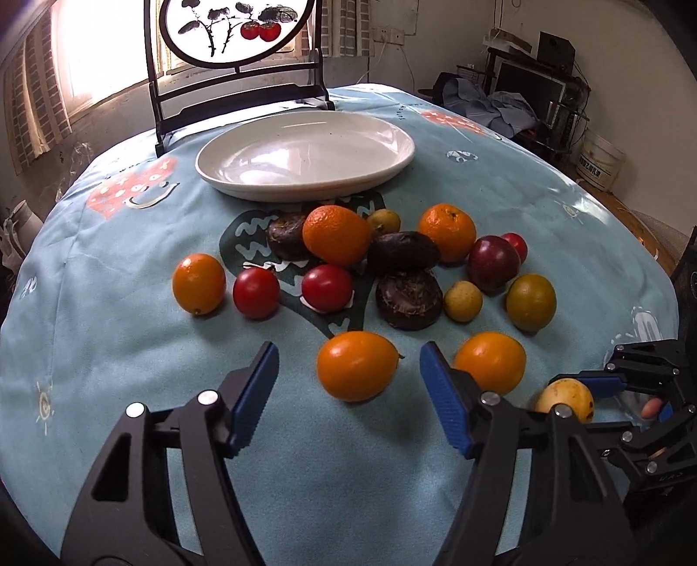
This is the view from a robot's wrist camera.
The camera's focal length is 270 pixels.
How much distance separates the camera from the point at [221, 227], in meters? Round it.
0.21
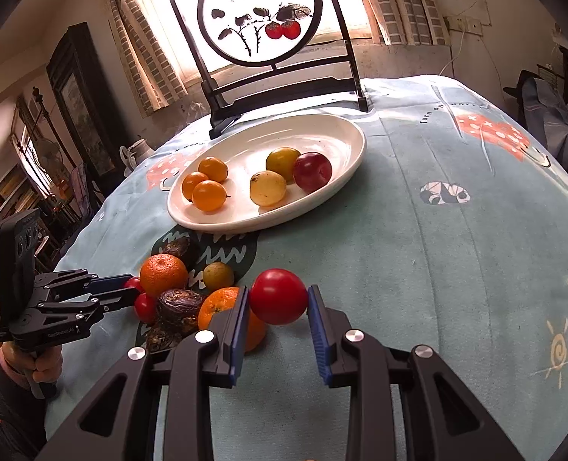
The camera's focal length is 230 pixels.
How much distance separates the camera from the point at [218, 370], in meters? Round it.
0.06
